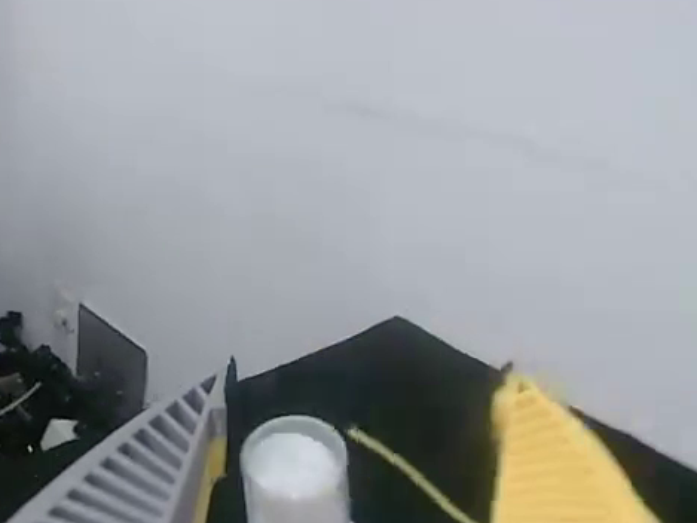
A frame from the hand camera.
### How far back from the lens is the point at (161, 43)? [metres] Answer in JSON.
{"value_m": 1.223}

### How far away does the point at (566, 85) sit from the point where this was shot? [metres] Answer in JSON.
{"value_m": 0.764}

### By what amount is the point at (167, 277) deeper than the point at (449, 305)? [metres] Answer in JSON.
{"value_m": 0.418}

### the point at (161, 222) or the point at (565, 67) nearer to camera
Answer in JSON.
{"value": "point at (565, 67)"}

